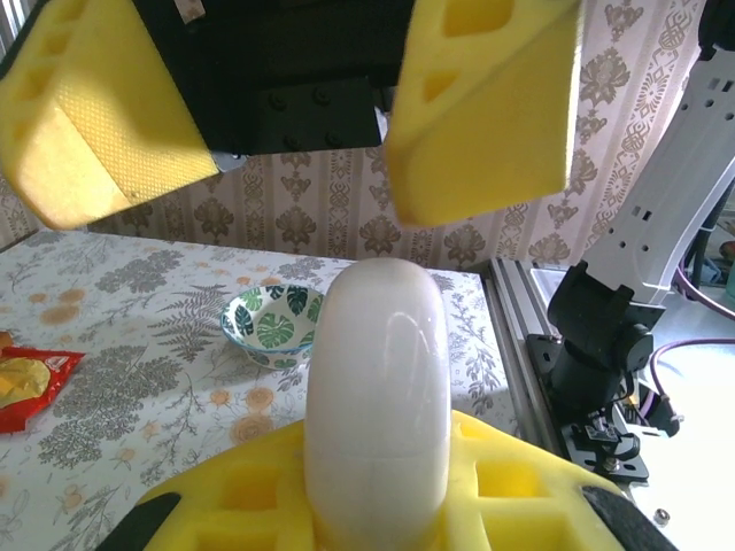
depth to the leaf-patterned bowl at <273, 326> - 524 mm
the red packet at <29, 385> depth value - 414 mm
additional distance pixel <637, 125> beyond the white oval charging case at <373, 389> - 576 mm
Euclidean distance the red packet at <29, 385> to the leaf-patterned bowl at <273, 326> - 237 mm
pixel <129, 339> / the white oval charging case at <373, 389> distance - 531 mm
dist pixel <665, 396> to pixel <551, 95> - 526 mm
estimated 3D distance, pixel <397, 224> to pixel <159, 233> - 418 mm
